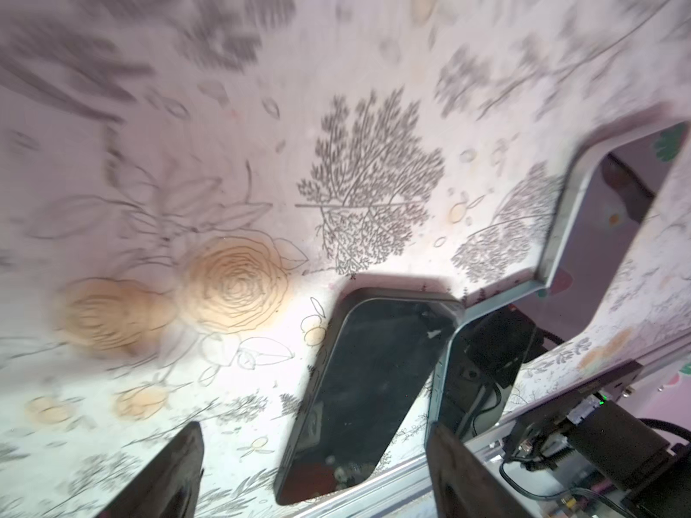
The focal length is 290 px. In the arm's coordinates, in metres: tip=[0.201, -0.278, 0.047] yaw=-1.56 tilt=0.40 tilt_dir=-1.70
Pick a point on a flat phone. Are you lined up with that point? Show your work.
Flat phone: at (362, 390)
Going straight down, the gripper lands at: (277, 350)
Error right in the picture ≈ 0.040 m
Error up in the picture ≈ -0.032 m
Picture right, in the arm's axes = (cos(yaw), sin(yaw)) = (cos(-1.56), sin(-1.56)) = (0.011, -1.000)
Picture up, in the arm's axes = (-sin(yaw), cos(yaw)) = (1.000, 0.011)
Move = error right × picture right + error up × picture up = 0.040 × (0.011, -1.000) + (-0.032) × (1.000, 0.011) = (-0.032, -0.040) m
Target = tip + move = (0.201, -0.278) + (-0.032, -0.040) = (0.169, -0.318) m
Distance to move = √((-0.032)² + (-0.040)²) = 0.051 m
Lined up (within 0.02 m)? 0.051 ≥ 0.02, so no
